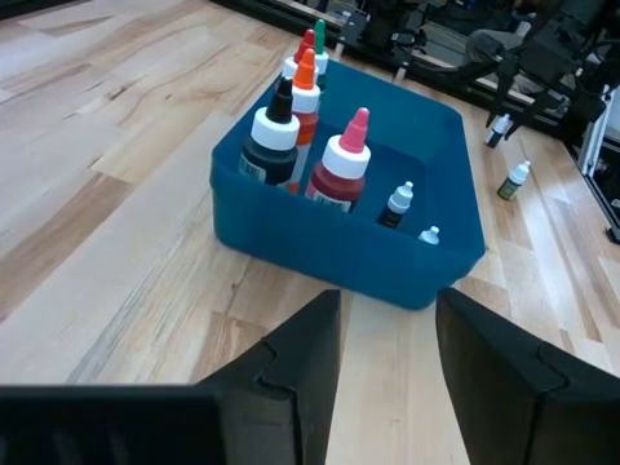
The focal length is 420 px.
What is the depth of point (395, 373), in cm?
26.7
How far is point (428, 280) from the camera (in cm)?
28.8
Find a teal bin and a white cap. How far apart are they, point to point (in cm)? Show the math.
Teal bin: pixel (327, 243), depth ~ 27.8 cm
White cap: pixel (346, 163), depth ~ 24.9 cm
Gap across the image ~ 5.0 cm
Depth gap = 27.8 - 24.9 = 2.9 cm
Distance = sqrt(gap across the image**2 + depth gap**2) = sqrt(5.0**2 + 2.9**2) = 5.8 cm
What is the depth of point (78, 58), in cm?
41.2
